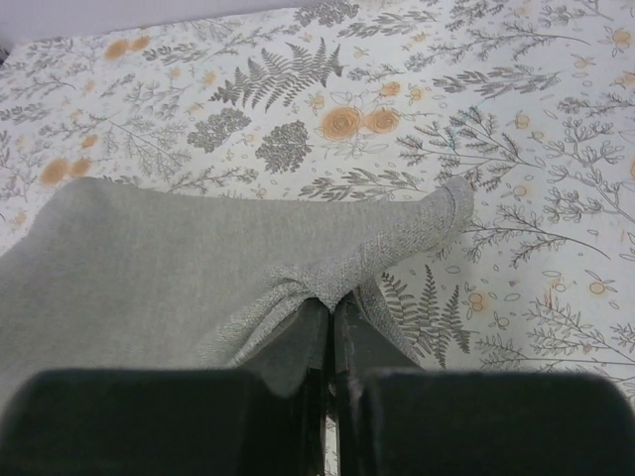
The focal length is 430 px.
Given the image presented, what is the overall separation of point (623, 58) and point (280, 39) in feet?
1.13

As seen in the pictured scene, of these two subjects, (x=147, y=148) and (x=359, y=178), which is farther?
(x=147, y=148)

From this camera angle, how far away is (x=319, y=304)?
12.2 centimetres

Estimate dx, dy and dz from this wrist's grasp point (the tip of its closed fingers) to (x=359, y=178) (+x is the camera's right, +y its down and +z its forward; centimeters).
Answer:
(3.2, -7.3, 22.8)

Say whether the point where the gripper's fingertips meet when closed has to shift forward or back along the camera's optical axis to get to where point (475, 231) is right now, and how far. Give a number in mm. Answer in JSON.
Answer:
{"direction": "forward", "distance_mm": 172}

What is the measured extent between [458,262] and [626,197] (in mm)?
126

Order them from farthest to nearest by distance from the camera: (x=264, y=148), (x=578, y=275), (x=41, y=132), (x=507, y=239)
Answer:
(x=41, y=132) → (x=264, y=148) → (x=507, y=239) → (x=578, y=275)

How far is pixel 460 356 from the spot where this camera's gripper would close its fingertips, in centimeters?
17.5

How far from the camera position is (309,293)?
5.42 inches

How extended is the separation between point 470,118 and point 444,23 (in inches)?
5.05

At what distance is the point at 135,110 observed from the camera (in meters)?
0.53

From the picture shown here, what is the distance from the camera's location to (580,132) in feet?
1.08

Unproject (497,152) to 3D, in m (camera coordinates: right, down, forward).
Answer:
(0.147, -0.070, 0.345)

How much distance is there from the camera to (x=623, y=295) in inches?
10.58

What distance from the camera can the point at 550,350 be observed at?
0.27m

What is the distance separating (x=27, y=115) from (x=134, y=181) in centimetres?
26.4

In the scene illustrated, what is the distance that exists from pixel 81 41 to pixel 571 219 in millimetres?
694

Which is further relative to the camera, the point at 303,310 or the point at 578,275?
the point at 578,275

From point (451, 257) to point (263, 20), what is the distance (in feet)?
1.27

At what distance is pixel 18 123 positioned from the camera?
60.2cm

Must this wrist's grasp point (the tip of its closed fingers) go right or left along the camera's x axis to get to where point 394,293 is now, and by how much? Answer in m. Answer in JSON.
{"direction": "right", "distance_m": 0.053}

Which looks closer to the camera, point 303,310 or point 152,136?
point 303,310

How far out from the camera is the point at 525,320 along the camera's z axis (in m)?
0.28

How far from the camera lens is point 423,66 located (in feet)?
1.35

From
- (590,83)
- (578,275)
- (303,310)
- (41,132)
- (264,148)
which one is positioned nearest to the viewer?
(303,310)

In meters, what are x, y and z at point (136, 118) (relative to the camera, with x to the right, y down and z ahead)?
(-0.215, -0.142, 0.520)

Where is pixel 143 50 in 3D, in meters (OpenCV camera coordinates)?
(-0.232, -0.252, 0.583)
